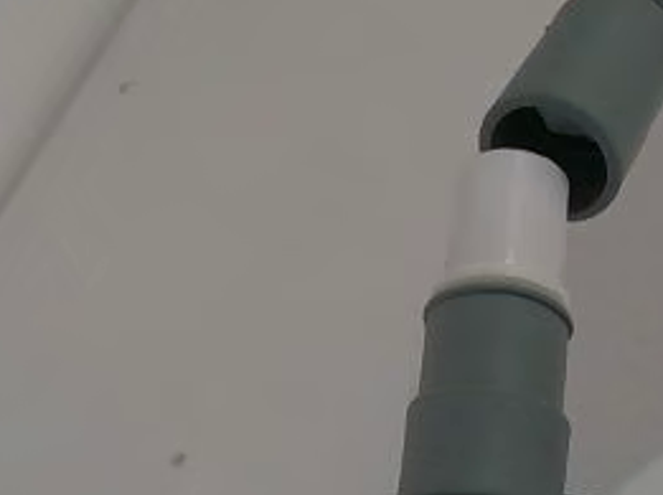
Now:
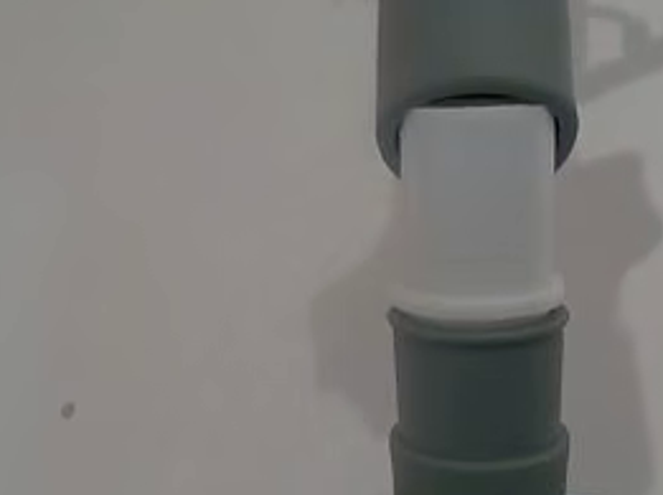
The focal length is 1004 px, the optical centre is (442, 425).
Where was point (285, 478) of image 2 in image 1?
out of view
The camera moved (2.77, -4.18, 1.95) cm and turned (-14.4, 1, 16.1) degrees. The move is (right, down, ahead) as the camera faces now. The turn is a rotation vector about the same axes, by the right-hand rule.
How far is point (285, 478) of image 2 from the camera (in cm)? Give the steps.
Same point in image 1: out of view, so can't triangulate
Depth ≈ 27.9 cm
